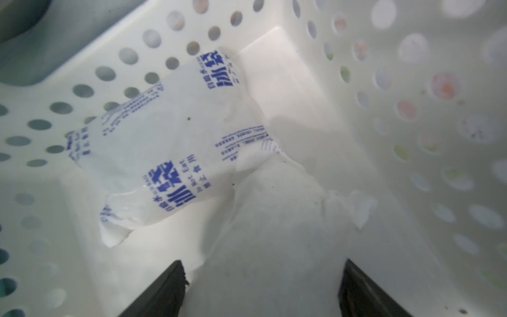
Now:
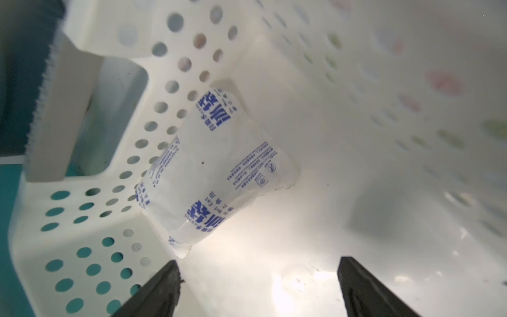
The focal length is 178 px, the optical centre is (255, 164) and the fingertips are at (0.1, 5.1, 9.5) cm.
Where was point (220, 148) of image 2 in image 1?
[215, 110]
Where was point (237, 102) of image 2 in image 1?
[240, 76]
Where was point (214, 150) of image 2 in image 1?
[207, 110]
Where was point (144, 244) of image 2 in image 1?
[46, 221]
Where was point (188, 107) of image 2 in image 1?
[183, 58]
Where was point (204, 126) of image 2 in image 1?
[201, 81]
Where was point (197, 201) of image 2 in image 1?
[168, 161]
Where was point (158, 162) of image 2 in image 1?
[121, 107]
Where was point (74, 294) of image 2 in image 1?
out of view
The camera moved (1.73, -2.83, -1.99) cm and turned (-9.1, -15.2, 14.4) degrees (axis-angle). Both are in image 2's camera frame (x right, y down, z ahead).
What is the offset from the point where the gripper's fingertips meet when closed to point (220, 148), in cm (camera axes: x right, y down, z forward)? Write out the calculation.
Same point in image 1: (215, 110)
Lens distortion: small
Corrected for the turn = (215, 110) rotated by (9.1, 15.2, -14.4) degrees = (246, 86)
Disparity in y = 86 - 148 = -62 px
Pixels from centre = 86 - 164 = -78 px
Depth = (focal length * move down - pixels from centre * move ahead) / disparity = (178 * (-2.83) - (-78) * (-1.99)) / (-62) = (-503.74 - 155.22) / (-62) = -658.96 / (-62) = 10.6 cm
Right of the camera = (x - centre x) * depth / focal length = (220 - 255) * 10.6 / 178 = -2.1 cm
Down from the camera = (y - centre y) * depth / focal length = (148 - 164) * 10.6 / 178 = -1.0 cm
From the fingertips = (right, down, depth) - fingertips = (-2.1, -1.0, 10.6) - (0.1, 5.1, 9.5) = (-2.2, -6.1, 1.1) cm
Is that point where the fingertips would close? no
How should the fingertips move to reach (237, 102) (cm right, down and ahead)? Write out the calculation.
Same point in image 1: (240, 76)
Lens distortion: small
Corrected for the turn = (240, 76) rotated by (9.1, 15.2, -14.4) degrees = (261, 39)
Disparity in y = 39 - 102 = -63 px
Pixels from centre = 39 - 164 = -125 px
Depth = (focal length * move down - pixels from centre * move ahead) / disparity = (178 * (-2.83) - (-125) * (-1.99)) / (-63) = (-503.74 - 248.75) / (-63) = -752.49 / (-63) = 11.9 cm
Right of the camera: about -1.3 cm
Down from the camera: about -3.9 cm
From the fingertips = (right, down, depth) - fingertips = (-1.3, -3.9, 11.9) - (0.1, 5.1, 9.5) = (-1.4, -9.0, 2.4) cm
Is that point where the fingertips would close? no
